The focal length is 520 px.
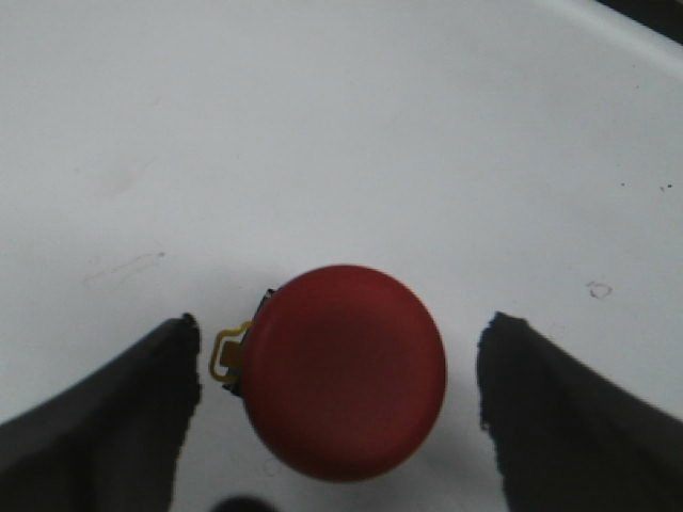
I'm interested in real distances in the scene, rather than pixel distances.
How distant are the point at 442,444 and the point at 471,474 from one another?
0.013 meters

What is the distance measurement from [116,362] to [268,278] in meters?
0.086

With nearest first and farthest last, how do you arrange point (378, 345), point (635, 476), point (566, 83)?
point (635, 476)
point (378, 345)
point (566, 83)

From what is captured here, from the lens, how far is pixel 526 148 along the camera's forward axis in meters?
0.203

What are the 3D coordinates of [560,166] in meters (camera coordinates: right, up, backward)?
(0.084, 0.026, -0.203)

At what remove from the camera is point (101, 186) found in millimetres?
172

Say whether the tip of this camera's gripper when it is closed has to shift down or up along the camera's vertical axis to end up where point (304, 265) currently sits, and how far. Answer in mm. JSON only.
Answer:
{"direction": "up", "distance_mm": 23}

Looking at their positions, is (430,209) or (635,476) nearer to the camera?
(635,476)

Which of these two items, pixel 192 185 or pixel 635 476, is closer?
pixel 635 476

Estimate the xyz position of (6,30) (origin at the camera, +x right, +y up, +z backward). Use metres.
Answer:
(-0.113, 0.069, -0.179)

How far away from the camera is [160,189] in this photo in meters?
0.175

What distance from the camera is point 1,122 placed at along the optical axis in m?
0.172

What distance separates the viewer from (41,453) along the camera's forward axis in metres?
0.061

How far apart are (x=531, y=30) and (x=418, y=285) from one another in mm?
118

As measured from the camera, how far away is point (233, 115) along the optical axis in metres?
0.186

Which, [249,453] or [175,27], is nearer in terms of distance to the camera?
[249,453]

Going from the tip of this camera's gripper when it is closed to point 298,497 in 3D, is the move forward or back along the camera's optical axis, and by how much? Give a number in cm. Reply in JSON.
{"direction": "forward", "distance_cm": 4.4}

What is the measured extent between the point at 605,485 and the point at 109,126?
0.170m

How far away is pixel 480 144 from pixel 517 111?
0.071 ft

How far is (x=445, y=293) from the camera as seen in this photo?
0.183 meters

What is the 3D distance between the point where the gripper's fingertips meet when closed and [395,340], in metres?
0.024

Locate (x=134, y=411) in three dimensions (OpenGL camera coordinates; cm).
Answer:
(-3.2, -2.7, -8.2)

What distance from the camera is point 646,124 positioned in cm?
21.5

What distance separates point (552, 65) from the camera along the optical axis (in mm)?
214

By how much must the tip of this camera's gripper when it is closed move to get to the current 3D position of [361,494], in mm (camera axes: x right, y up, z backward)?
(6, -47, -47)

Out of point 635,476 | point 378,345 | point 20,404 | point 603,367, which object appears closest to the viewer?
point 635,476

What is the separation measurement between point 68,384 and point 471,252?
13.6 cm
